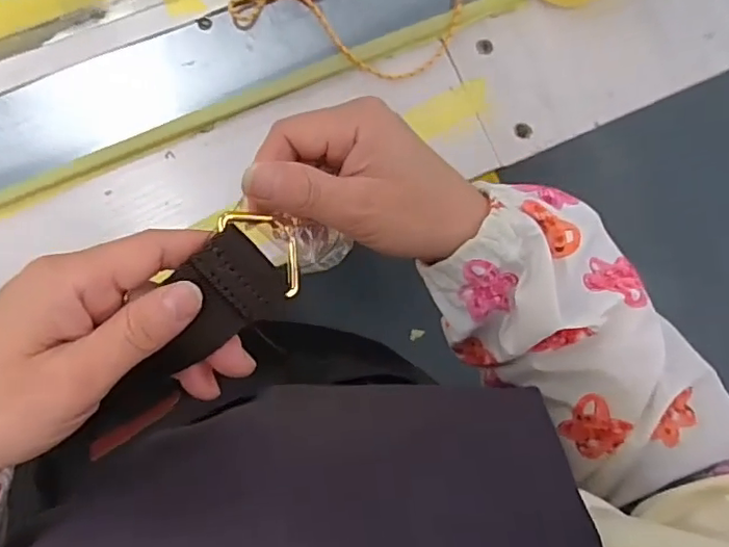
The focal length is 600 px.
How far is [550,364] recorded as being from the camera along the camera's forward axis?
27.4cm

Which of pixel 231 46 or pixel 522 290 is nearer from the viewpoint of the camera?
pixel 522 290

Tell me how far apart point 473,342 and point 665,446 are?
97mm

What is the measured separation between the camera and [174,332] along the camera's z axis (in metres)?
0.22

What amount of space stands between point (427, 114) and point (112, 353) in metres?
0.30

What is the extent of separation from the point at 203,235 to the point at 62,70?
23.4cm

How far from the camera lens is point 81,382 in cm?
19.7

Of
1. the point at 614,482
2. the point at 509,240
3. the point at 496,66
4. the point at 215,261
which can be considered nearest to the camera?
the point at 215,261

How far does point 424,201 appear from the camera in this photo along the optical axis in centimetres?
25.2

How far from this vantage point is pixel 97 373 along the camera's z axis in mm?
199

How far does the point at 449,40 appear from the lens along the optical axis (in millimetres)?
424

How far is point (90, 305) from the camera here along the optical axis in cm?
20.7

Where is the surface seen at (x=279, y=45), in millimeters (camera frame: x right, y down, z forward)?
(-59, -159, 402)

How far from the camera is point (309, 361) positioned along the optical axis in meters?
0.45

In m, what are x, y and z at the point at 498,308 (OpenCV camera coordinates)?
(0.058, 0.015, 0.264)

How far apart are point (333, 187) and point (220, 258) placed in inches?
2.03

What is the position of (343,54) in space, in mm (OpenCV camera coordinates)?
(-15, -153, 406)

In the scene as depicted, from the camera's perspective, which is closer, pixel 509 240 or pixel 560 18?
pixel 509 240

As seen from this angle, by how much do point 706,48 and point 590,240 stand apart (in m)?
0.29

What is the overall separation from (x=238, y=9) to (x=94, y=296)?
0.868ft

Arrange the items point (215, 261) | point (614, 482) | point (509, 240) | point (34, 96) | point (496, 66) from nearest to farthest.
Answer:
point (215, 261) → point (509, 240) → point (614, 482) → point (34, 96) → point (496, 66)

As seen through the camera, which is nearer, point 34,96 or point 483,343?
point 483,343

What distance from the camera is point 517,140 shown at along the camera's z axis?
1.444 ft
